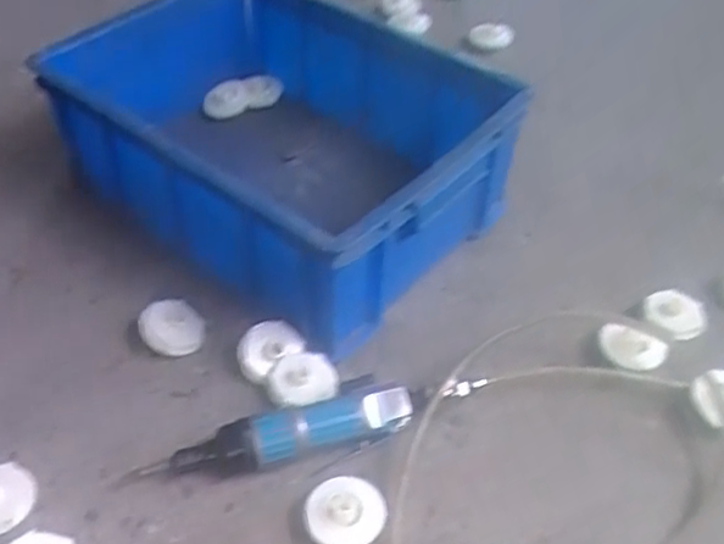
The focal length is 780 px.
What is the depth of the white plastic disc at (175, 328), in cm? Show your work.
Edges: (137, 328), (205, 328)
True size: about 5.8 cm
Size in the image = 205 - 137 = 68 px
Depth = focal length * true size / size in the image = 780 * 5.8 / 68 = 66.5 cm
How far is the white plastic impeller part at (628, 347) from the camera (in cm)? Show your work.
Edges: (597, 334), (665, 359)
True size: about 6.3 cm
Size in the image = sqrt((665 - 597)^2 + (359 - 334)^2) = 72 px
Depth = focal length * true size / size in the image = 780 * 6.3 / 72 = 68.2 cm
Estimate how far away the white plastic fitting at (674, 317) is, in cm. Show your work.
Edges: (647, 296), (703, 332)
True size: about 6.1 cm
Size in the image = sqrt((703 - 647)^2 + (332 - 296)^2) = 67 px
Depth = focal length * true size / size in the image = 780 * 6.1 / 67 = 71.0 cm
